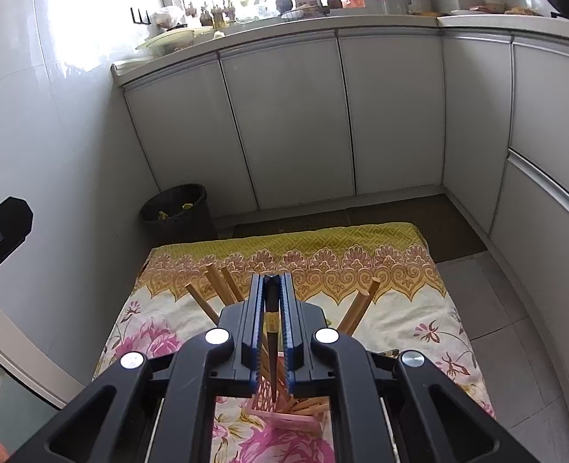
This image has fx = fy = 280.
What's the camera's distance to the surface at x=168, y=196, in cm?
The depth is 99.5 cm.
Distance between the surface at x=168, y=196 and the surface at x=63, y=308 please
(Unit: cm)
I'd say 60.6 cm.
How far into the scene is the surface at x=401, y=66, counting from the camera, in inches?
Somewhere near 30.6 in.
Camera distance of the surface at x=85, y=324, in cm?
56.3 cm from the camera.
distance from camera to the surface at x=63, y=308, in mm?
Around 499 mm.
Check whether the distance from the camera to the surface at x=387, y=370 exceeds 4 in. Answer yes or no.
No
